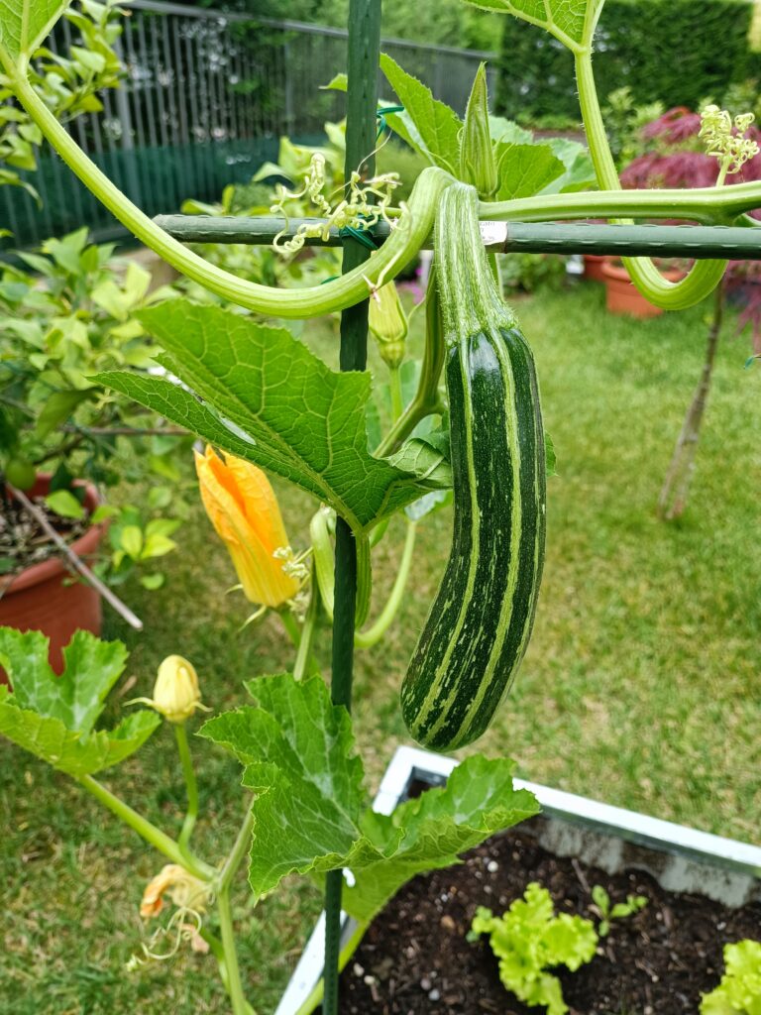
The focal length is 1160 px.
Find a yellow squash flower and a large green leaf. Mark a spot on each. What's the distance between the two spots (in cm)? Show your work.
Yellow squash flower: pixel (247, 524), depth ≈ 68.7 cm
Large green leaf: pixel (338, 805), depth ≈ 68.1 cm
Difference in the image plane ≈ 17.4 cm
Depth difference = 68.7 − 68.1 = 0.6 cm
Distance = √(difference in the image plane² + depth difference²) = √(17.4² + 0.6²) = 17.4 cm
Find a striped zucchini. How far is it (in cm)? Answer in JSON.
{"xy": [483, 497], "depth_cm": 50.3}
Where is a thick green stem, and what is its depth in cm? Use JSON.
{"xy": [225, 281], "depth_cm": 50.9}
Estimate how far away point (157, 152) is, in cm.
323.7
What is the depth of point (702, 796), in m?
1.237
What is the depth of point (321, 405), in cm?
48.9
